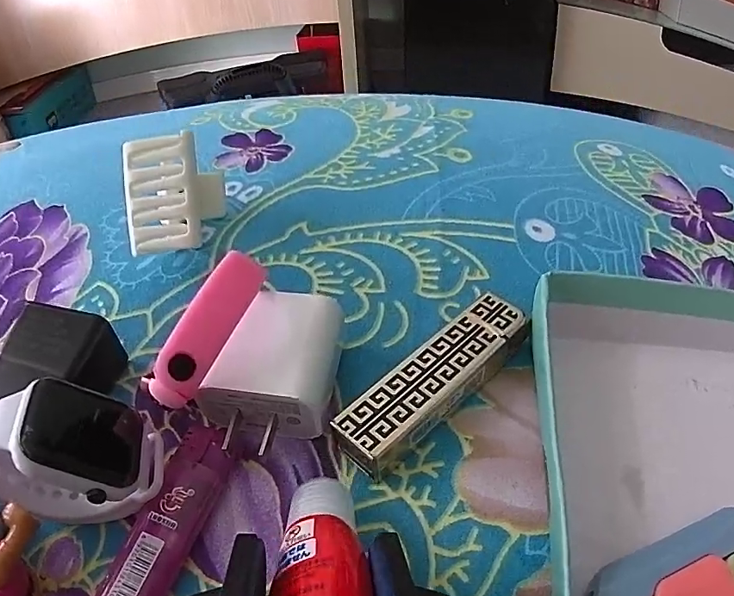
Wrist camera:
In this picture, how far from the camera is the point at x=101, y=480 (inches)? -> Somewhere near 4.8 in.
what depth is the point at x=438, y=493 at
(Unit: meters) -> Depth: 0.152 m.
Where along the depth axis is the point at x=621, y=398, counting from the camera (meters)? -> Looks like 0.171 m.
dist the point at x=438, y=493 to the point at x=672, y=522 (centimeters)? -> The distance is about 7.9 cm.
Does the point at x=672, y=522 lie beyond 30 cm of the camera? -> no
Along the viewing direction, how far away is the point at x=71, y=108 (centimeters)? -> Close to 139.4 cm.
